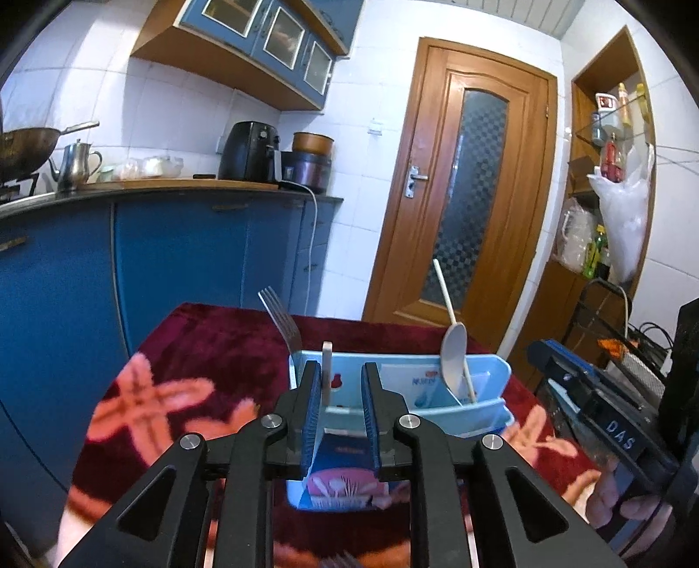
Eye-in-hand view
**Is the spot at 198,274 or is the spot at 557,186 the farther one from the camera?**
spot at 557,186

**Depth of the spot at 473,402 from the viewer (cm)? Round it. Leave out the unit.**
20

**So how far away from us is the spot at 312,305 in this picture (cm)? Round it. Leave out the unit.**
162

**Has the spot at 251,466 got more than 3 cm of space between it and the camera?**
yes

**250 cm — is the spot at 396,239 closer than that to the camera?**
yes

